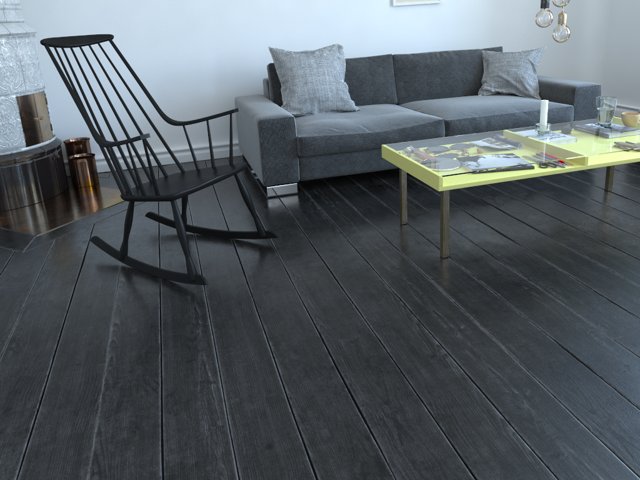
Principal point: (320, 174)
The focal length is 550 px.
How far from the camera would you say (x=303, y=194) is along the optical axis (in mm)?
3330

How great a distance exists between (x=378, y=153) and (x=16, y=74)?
7.26 ft

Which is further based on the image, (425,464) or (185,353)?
(185,353)

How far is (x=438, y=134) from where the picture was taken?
3443mm

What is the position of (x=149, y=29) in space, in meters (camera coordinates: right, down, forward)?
(-1.21, -1.04, 3.93)

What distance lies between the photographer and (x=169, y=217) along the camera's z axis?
10.1 ft

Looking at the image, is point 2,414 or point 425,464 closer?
point 425,464

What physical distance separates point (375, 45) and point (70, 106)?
2.35m

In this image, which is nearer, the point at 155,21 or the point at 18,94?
the point at 18,94

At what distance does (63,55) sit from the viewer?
12.5 feet

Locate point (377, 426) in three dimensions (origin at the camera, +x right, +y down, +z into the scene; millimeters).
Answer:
(149, 659, 1438)

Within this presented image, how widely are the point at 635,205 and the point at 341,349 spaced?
6.37 ft

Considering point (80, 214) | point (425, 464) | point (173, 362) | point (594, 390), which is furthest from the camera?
point (80, 214)

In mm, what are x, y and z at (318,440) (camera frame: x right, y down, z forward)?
(-4, 679, 1402)

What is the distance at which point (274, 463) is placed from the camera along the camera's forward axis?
4.40ft

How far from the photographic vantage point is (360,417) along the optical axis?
1.47 meters

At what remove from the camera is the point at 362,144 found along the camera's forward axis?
331 centimetres

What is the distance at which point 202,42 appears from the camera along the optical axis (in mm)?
4051

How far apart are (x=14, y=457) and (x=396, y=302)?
4.15ft

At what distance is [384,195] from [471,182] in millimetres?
1011

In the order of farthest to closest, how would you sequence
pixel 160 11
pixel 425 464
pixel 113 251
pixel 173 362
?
pixel 160 11
pixel 113 251
pixel 173 362
pixel 425 464

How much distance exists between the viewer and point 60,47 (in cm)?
248

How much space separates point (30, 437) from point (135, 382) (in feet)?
0.99
